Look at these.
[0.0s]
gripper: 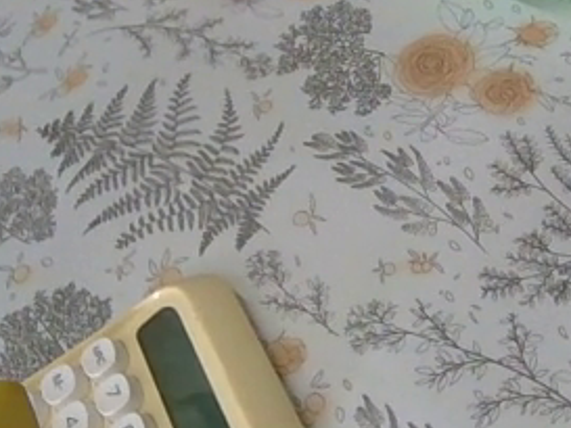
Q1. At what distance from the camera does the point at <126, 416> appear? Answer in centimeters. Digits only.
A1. 34.7

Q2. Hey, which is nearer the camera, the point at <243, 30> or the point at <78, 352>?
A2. point at <78, 352>

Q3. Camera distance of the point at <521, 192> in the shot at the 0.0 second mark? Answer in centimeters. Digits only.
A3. 36.0

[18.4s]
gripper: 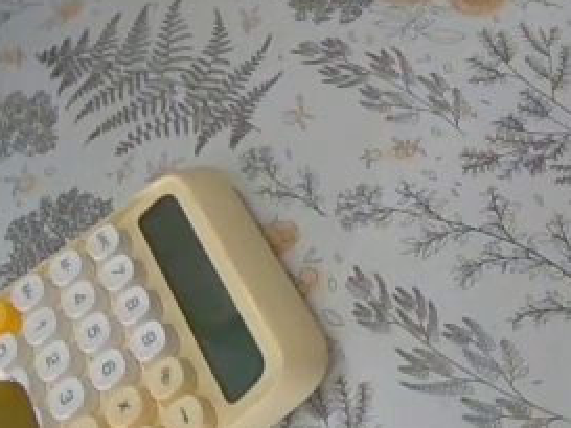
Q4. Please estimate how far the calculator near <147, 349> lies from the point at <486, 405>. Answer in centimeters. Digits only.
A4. 13.5

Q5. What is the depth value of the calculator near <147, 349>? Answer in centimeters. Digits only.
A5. 34.7

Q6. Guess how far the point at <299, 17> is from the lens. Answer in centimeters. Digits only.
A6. 44.1

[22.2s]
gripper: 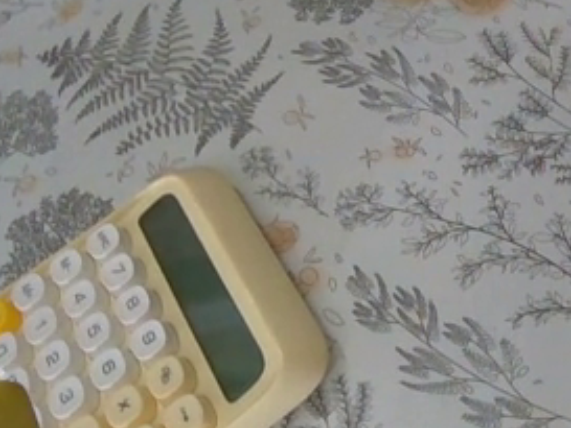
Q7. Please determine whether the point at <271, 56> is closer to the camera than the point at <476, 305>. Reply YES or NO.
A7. NO

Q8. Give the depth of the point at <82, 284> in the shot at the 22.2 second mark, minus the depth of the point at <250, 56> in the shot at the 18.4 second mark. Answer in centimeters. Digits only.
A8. -6.4

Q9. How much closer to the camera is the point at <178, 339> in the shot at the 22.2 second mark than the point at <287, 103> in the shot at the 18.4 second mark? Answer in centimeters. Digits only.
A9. 6.5

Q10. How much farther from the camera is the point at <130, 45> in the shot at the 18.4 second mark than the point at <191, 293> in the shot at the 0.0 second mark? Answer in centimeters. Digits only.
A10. 11.1

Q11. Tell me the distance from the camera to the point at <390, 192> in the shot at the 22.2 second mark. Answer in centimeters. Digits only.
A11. 37.0

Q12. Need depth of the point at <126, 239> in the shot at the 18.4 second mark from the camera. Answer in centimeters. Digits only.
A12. 38.3

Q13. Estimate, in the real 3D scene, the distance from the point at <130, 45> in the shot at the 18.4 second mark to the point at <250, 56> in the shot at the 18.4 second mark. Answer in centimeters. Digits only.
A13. 7.8

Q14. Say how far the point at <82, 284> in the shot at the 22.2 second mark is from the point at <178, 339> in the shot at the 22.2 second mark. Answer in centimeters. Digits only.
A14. 5.3

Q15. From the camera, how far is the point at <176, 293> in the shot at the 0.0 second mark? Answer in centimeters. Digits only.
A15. 36.7

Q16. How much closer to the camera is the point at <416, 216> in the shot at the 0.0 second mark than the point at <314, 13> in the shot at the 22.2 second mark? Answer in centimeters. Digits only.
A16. 6.5

